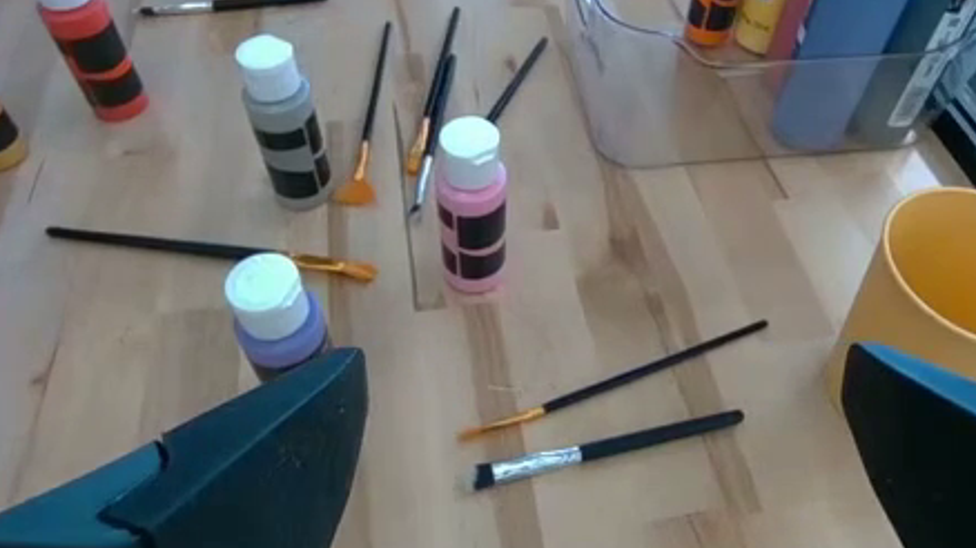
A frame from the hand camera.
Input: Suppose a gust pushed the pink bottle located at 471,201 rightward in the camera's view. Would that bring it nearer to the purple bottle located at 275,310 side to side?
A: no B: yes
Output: A
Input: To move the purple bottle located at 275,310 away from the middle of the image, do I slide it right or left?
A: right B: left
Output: B
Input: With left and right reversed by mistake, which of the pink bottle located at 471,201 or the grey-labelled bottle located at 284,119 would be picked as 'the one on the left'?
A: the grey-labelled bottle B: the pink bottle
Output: B
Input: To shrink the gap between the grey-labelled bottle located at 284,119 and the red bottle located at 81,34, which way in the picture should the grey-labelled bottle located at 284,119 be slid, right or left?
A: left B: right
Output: A
